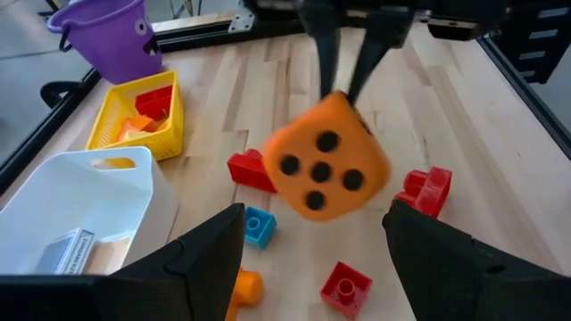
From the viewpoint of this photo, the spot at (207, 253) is 3 inches away.
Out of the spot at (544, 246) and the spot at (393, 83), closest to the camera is the spot at (544, 246).
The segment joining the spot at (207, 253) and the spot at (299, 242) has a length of 9 inches.
